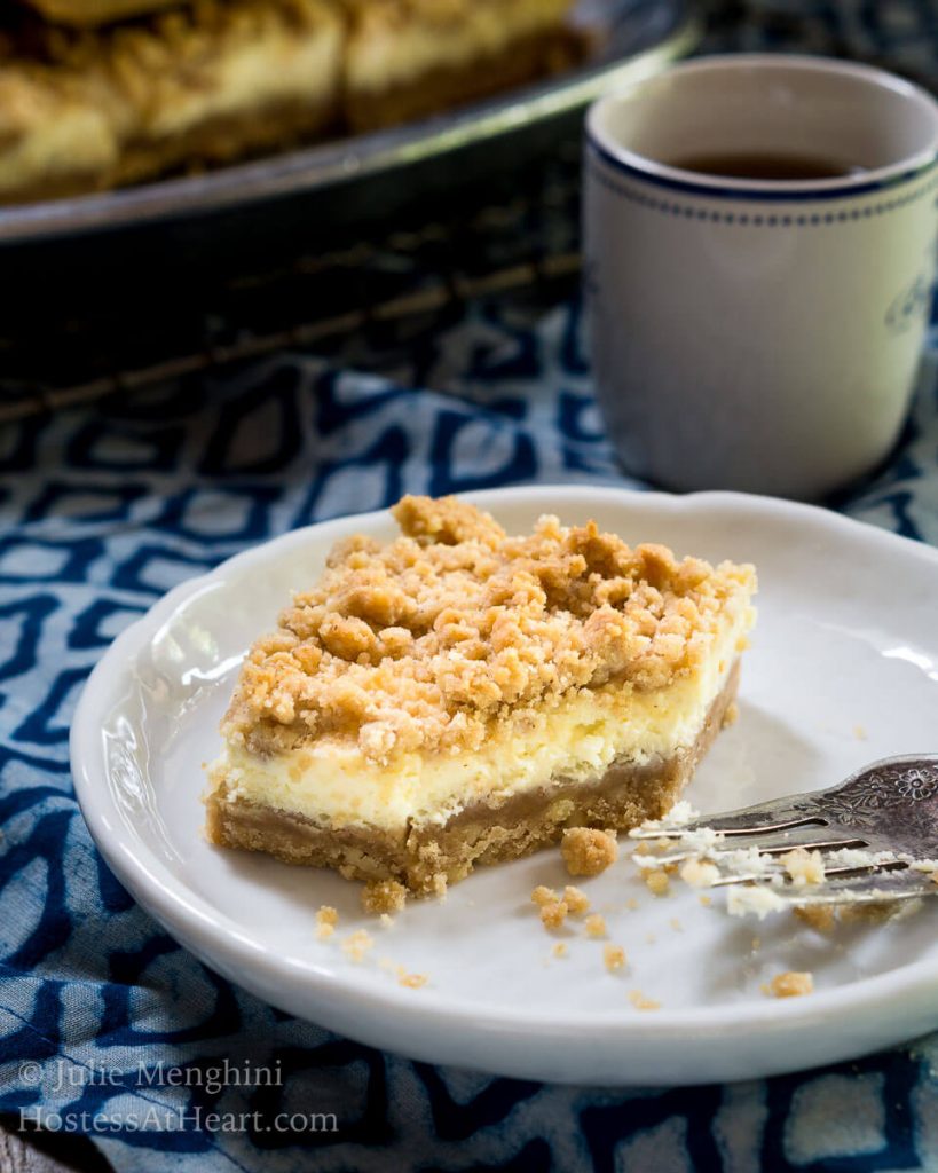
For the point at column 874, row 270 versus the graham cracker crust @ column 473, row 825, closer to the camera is the graham cracker crust @ column 473, row 825.
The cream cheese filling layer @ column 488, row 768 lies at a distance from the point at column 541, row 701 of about 13 millimeters.
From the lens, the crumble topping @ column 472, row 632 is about 337 millimeters away.
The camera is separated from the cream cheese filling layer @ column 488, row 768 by 331 millimeters.
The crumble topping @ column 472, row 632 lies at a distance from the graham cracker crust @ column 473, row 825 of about 29 millimeters.
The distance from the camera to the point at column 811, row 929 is 315 millimeters.
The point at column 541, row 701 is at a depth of 330 millimeters.
